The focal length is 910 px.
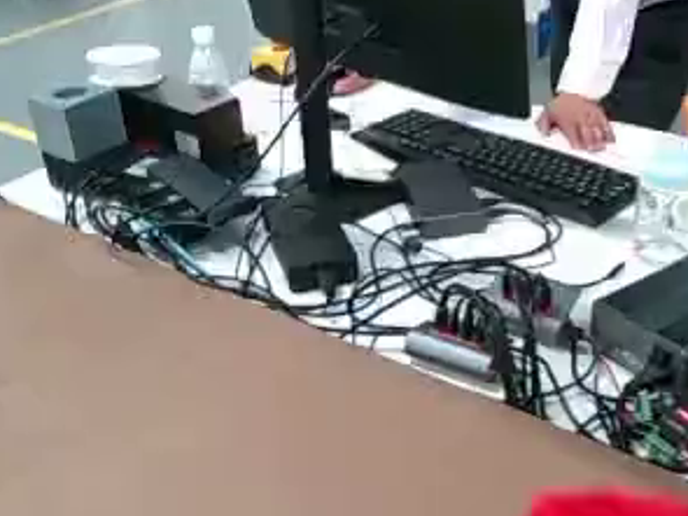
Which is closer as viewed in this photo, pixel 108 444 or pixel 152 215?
pixel 108 444

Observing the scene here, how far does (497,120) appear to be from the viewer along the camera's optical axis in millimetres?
1440

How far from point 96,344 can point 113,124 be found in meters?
0.449

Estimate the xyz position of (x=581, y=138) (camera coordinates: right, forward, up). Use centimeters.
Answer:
(35.4, 134.2, 17.6)

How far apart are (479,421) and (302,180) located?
0.557m

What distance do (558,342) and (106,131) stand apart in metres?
0.733

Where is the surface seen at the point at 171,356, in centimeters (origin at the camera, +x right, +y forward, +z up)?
(-17.7, 93.9, -10.2)

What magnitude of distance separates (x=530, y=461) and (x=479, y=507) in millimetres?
71

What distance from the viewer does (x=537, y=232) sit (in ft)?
3.690

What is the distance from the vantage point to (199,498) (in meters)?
0.756

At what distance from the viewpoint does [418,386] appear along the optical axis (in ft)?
2.837

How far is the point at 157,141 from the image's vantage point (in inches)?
50.96

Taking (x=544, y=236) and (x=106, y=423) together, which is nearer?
(x=106, y=423)

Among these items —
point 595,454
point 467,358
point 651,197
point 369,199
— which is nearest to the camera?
point 595,454

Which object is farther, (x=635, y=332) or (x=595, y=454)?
(x=635, y=332)

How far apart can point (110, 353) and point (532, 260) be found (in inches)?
19.26

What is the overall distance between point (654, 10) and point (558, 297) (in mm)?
974

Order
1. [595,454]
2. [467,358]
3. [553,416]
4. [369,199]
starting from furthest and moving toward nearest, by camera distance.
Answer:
[369,199] > [467,358] > [553,416] > [595,454]

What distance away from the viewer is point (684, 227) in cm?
109.8

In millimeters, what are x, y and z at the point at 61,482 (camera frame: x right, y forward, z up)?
(-245, 787, -195)

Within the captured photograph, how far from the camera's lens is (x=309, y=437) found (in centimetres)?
81.3

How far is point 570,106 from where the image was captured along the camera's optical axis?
1386 millimetres

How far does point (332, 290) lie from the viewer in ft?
3.397
